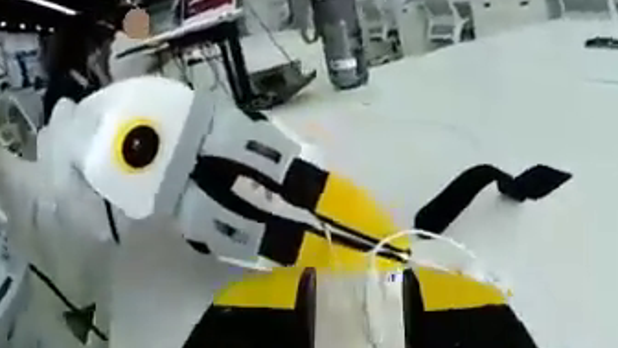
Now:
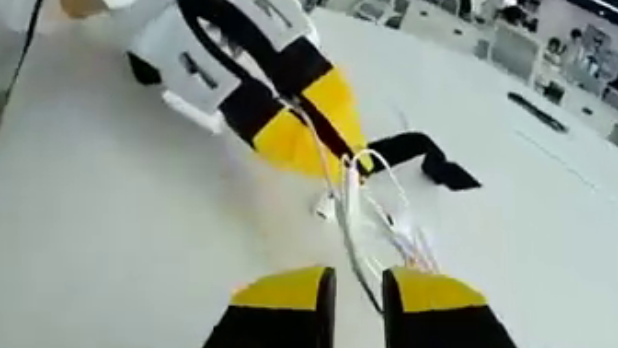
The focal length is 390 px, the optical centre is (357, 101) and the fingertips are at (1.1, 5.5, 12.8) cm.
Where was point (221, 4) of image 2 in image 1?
[224, 164]
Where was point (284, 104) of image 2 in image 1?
[312, 220]
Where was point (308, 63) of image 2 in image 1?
[306, 182]
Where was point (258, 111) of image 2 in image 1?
[288, 242]
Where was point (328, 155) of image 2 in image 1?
[358, 253]
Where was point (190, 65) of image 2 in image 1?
[225, 228]
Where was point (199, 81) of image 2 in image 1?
[237, 238]
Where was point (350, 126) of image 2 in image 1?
[369, 216]
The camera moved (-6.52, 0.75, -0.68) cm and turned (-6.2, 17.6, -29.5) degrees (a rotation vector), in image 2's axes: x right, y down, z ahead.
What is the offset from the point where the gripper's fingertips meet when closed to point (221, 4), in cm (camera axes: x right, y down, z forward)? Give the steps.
In image 1: (224, 164)
Lens distortion: small
Corrected for the turn = (224, 164) rotated by (6.2, -17.6, 29.5) degrees = (69, 10)
Parallax in x = 69 − 221 = -152 px
Pixels from centre = 69 − 357 = -288 px
Depth = (focal length × move right − pixels from centre × move ahead) / parallax = (390 × (-6.52) − (-288) × (-0.68)) / (-152) = (-2542.8 − 195.84) / (-152) = -2738.64 / (-152) = 18.0 cm
Right of the camera ≈ -6.7 cm
Down from the camera ≈ -4.8 cm
From the fingertips = (right, down, depth) − fingertips = (-6.7, -4.8, 18.0) − (1.1, 5.5, 12.8) = (-7.8, -10.3, 5.2) cm
Would closing now pinch that exact spot? no
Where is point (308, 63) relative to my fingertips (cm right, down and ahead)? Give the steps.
In image 1: (306, 182)
Lens distortion: small
Corrected for the turn = (306, 182) rotated by (6.2, -17.6, 29.5) degrees = (155, 76)
Parallax in x = 155 − 308 = -153 px
Pixels from centre = 155 − 357 = -202 px
Depth = (focal length × move right − pixels from centre × move ahead) / parallax = (390 × (-6.52) − (-202) × (-0.68)) / (-153) = (-2542.8 − 137.36) / (-153) = -2680.16 / (-153) = 17.5 cm
Right of the camera = (x − centre x) × depth / focal length = (308 − 357) × 17.5 / 390 = -2.2 cm
Down from the camera = (y − centre y) × depth / focal length = (63 − 101) × 17.5 / 390 = -1.7 cm
From the fingertips = (right, down, depth) − fingertips = (-2.2, -1.7, 17.5) − (1.1, 5.5, 12.8) = (-3.3, -7.2, 4.7) cm
Would closing now pinch that exact spot? no
